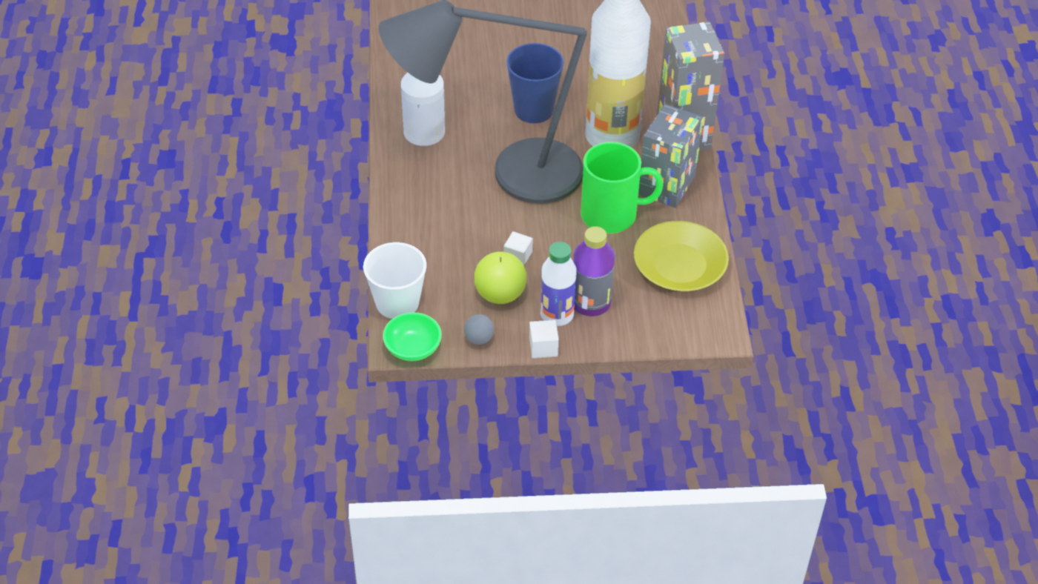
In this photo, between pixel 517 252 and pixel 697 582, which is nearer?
pixel 697 582

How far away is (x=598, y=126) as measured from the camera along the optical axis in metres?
2.557

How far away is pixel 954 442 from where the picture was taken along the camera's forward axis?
11.048ft

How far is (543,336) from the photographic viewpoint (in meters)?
2.293

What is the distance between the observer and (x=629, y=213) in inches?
96.82

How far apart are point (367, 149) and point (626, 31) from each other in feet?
5.233

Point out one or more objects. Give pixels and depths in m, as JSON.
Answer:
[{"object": "cup", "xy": [395, 278], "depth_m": 2.383}]

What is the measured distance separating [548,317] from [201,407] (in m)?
1.288

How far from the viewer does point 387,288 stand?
228.8cm

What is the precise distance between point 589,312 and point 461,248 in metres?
0.230

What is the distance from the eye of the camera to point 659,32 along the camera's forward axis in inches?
109.53

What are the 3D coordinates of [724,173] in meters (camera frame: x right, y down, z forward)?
(0.488, -0.283, 3.877)

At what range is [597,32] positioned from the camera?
2428 mm

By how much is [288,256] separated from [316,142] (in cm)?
37.1

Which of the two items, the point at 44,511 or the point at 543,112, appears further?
the point at 44,511

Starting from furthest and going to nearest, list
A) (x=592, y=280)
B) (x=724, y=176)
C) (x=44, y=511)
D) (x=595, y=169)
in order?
(x=724, y=176) > (x=44, y=511) > (x=595, y=169) > (x=592, y=280)

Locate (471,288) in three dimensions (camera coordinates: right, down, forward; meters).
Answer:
(-0.070, -0.005, 2.398)

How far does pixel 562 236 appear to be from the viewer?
246.9 centimetres
